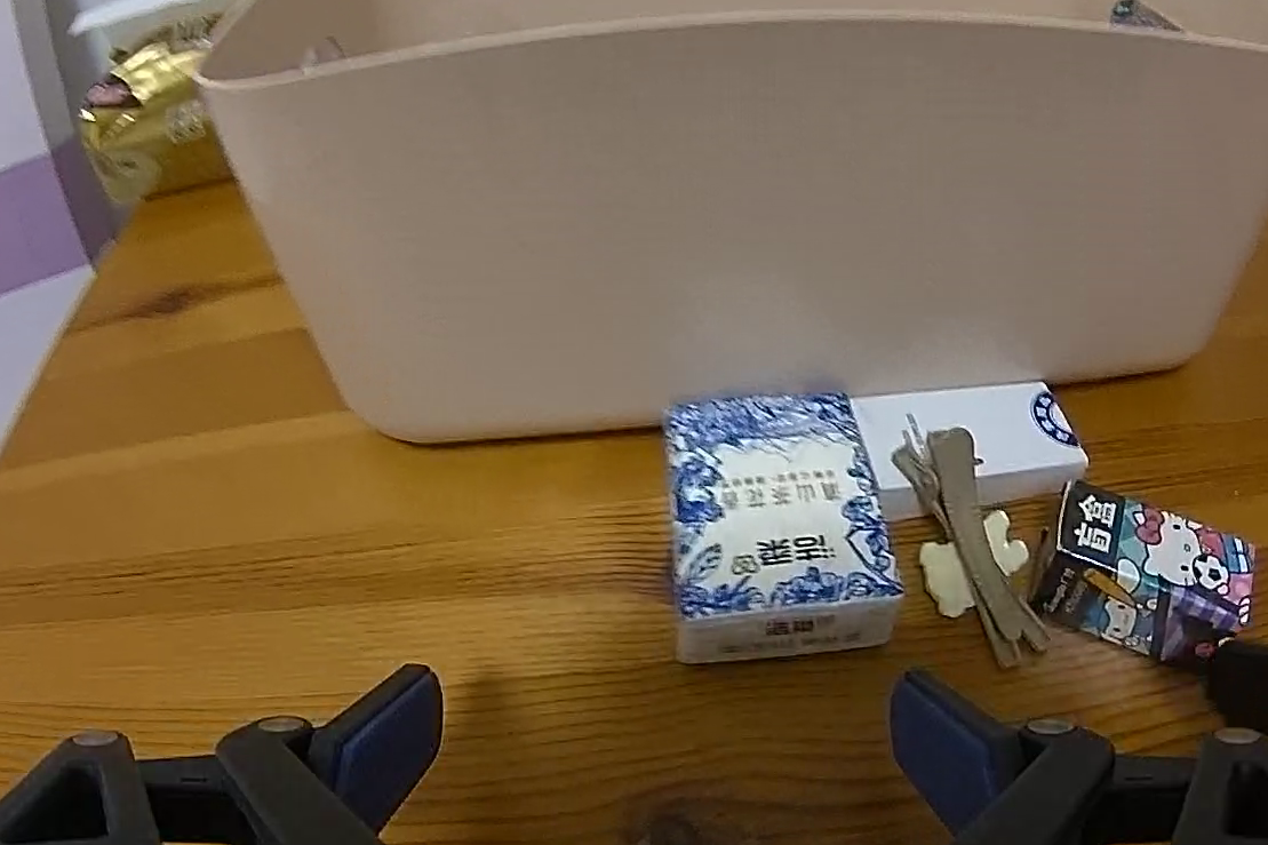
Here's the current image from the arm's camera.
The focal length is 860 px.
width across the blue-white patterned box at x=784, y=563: 46mm
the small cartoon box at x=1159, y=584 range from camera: 166mm
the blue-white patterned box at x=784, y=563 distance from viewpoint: 179mm
